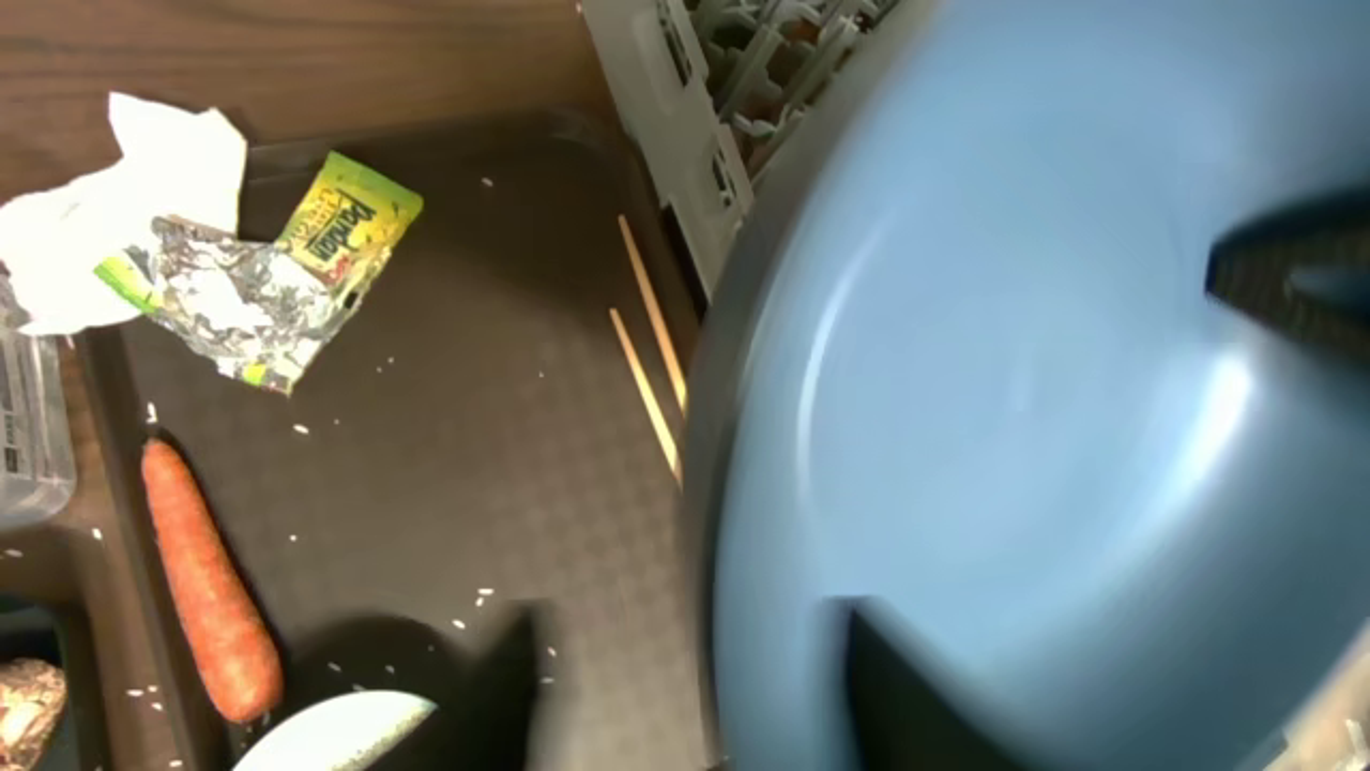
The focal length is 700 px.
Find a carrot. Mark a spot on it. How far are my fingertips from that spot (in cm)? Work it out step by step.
Where the fingertips would meet: pixel (683, 633), depth: about 9.5 cm
Carrot: pixel (236, 654), depth: about 30.5 cm
Ahead = object depth - fingertip depth = 30.5 - 9.5 = 21.0 cm
Right of the fingertips: about -20.1 cm
Down from the fingertips: about 8.5 cm
Straight-line distance = sqrt(ahead^2 + right^2 + down^2) = sqrt(21.0^2 + (-20.1)^2 + 8.5^2) = 30.3 cm
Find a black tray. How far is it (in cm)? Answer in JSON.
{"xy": [482, 480], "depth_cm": 37.7}
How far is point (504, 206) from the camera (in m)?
0.409
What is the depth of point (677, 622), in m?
0.395
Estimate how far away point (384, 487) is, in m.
0.360
